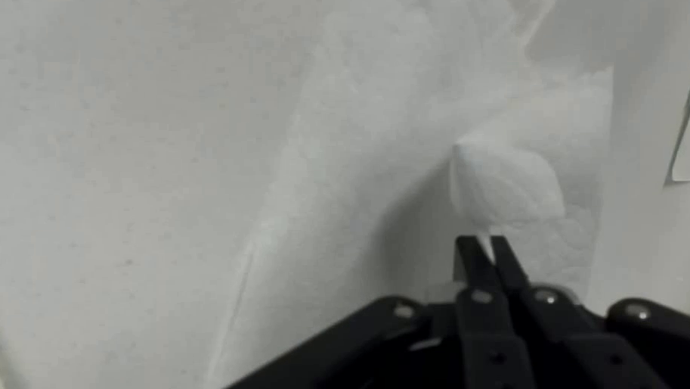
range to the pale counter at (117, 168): 13 cm
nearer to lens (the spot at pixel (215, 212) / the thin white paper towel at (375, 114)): The spot at pixel (215, 212)
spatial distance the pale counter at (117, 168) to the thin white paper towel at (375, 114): 7 cm
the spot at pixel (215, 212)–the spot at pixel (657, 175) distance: 26 cm
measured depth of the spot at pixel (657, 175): 30 cm
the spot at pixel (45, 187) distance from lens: 12 cm
